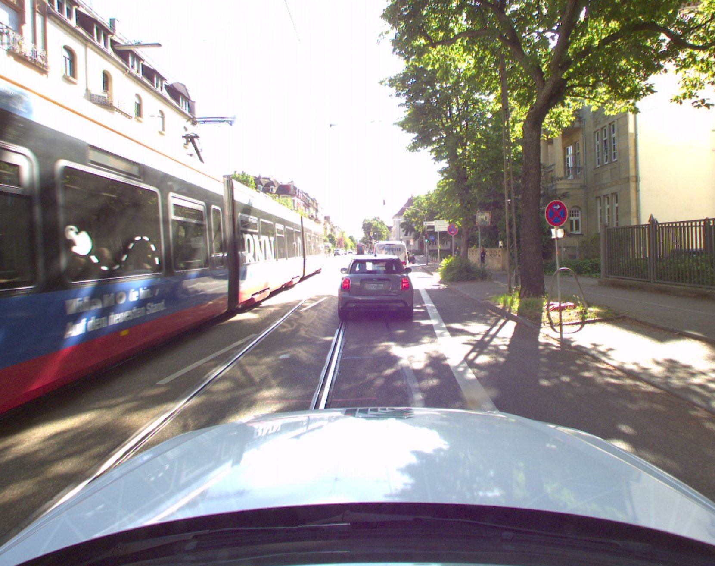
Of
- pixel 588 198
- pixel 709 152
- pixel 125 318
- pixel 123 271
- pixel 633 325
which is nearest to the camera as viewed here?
pixel 125 318

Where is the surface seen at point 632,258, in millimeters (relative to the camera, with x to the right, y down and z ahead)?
(9460, -848, 13940)

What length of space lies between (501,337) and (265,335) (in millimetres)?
4312

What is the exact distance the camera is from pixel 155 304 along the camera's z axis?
6.02 m

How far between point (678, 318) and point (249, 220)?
32.2 ft

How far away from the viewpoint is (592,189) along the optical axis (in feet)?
83.2

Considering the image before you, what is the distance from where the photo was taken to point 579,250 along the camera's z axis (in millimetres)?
26213

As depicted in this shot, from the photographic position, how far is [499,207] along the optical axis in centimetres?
2545

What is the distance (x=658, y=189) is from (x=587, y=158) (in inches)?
207

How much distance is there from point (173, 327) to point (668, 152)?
83.8 ft

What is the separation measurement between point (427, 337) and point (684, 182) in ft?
73.6

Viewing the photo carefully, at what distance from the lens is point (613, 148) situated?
25.9 m

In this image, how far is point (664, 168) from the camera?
21.3 m

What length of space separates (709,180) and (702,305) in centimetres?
1761

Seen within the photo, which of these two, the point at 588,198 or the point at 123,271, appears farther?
the point at 588,198

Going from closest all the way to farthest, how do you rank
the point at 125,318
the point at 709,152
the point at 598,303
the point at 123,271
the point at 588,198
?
the point at 125,318 < the point at 123,271 < the point at 598,303 < the point at 709,152 < the point at 588,198

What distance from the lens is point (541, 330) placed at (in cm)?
823

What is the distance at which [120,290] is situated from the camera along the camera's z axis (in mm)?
5132

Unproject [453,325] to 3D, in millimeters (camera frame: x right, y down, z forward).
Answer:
(1982, 840, 8554)

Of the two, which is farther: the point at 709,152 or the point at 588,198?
the point at 588,198

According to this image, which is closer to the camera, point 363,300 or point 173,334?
point 173,334

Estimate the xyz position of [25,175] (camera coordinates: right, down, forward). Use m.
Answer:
(-4.63, -1.49, 5.92)

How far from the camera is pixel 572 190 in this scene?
85.3ft
